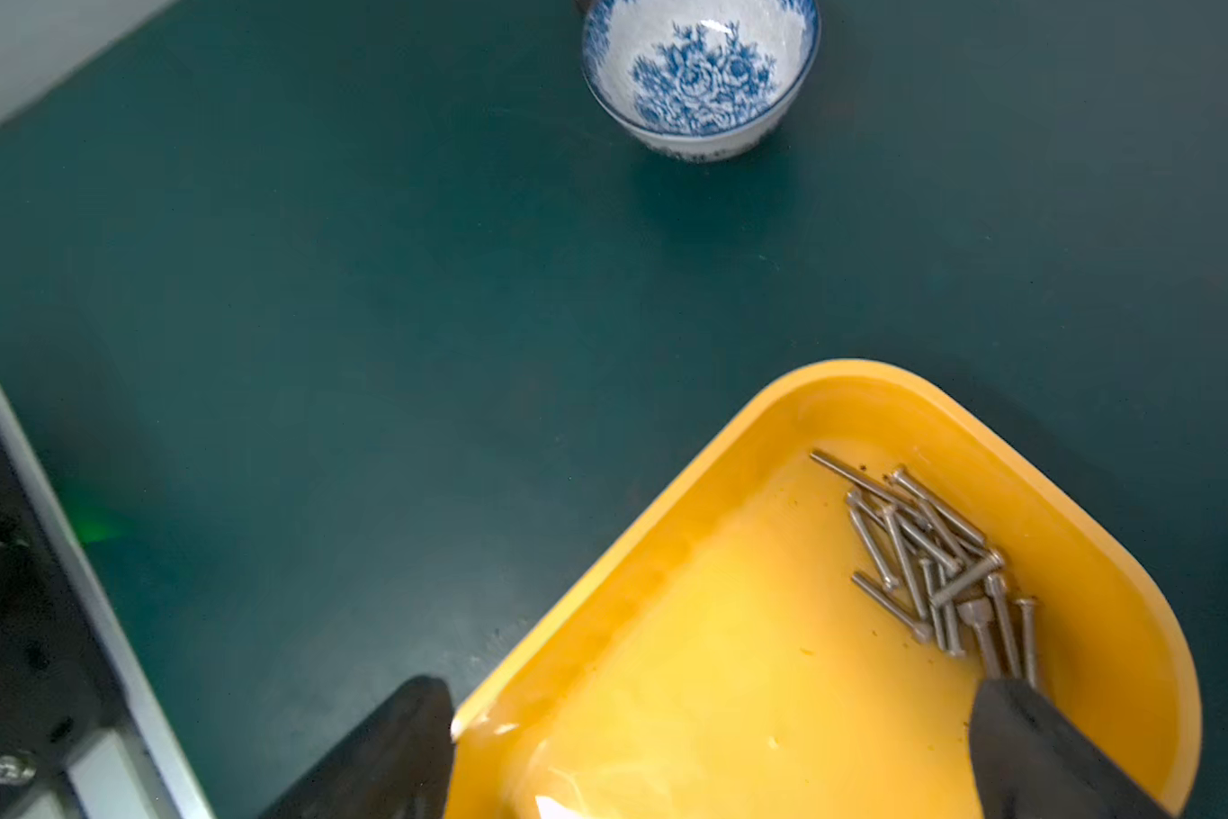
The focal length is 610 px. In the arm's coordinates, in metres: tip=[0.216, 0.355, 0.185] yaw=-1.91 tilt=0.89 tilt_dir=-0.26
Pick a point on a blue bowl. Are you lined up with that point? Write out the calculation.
Blue bowl: pixel (703, 21)
Spot straight below the gripper: (736, 687)
Offset right in the image ≈ -0.012 m
Offset up in the image ≈ 0.313 m
Image right, in the arm's axes = (cos(yaw), sin(yaw)) = (cos(-1.91), sin(-1.91)) = (-0.333, -0.943)
Image up, in the arm's axes = (-sin(yaw), cos(yaw)) = (0.943, -0.333)
Move = offset right × image right + offset up × image up = -0.012 × (-0.333, -0.943) + 0.313 × (0.943, -0.333) = (0.299, -0.093) m
New position = tip + move = (0.216, 0.355) + (0.299, -0.093) = (0.515, 0.262) m
Length of the move = √(0.299² + (-0.093)²) = 0.313 m
Lined up (within 0.02 m)? 0.313 ≥ 0.02, so no
